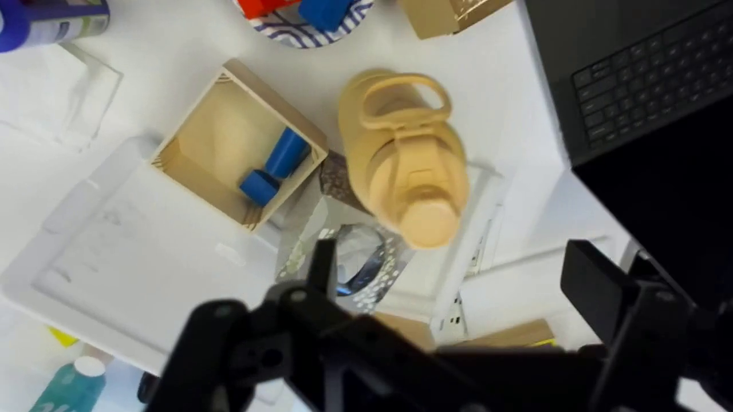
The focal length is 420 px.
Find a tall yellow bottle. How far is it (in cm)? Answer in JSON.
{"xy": [401, 154], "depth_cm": 28.5}
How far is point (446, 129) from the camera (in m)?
0.307
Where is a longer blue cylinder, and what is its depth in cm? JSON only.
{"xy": [287, 154], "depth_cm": 47.6}
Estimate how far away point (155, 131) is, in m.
0.479
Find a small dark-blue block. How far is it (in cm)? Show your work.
Location: (259, 186)
Edges: (246, 175), (272, 197)
Size in the image = √((272 - 246)² + (197 - 175)²) = 34 px
True size ≈ 3.9 cm
Distance = focal length · true size / size in the image = 420 · 3.9 / 34 = 48.2 cm
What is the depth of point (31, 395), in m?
0.648
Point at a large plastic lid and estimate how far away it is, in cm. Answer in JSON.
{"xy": [160, 245], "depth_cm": 53.8}
